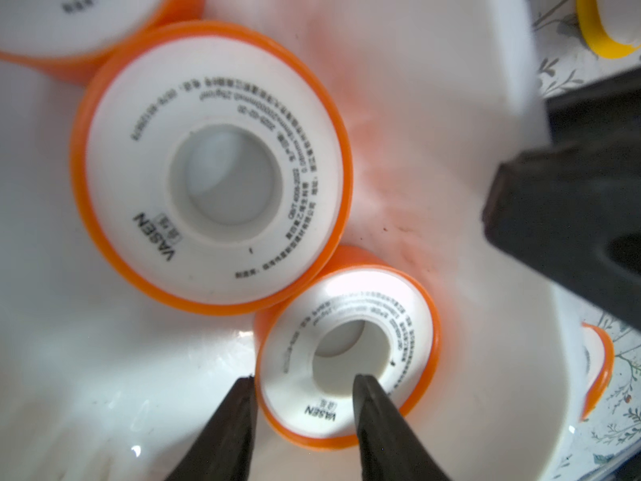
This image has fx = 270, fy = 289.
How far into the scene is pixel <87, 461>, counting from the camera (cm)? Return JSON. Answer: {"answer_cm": 9.7}
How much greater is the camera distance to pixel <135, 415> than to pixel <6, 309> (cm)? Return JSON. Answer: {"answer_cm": 2.1}
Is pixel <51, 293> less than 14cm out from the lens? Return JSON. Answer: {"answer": true}
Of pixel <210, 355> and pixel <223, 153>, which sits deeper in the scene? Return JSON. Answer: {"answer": "pixel <210, 355>"}
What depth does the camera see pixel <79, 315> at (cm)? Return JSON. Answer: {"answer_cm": 8.8}
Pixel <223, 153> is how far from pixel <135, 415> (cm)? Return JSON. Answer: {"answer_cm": 10.0}
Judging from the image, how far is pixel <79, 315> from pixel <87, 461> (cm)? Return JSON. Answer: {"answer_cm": 5.4}
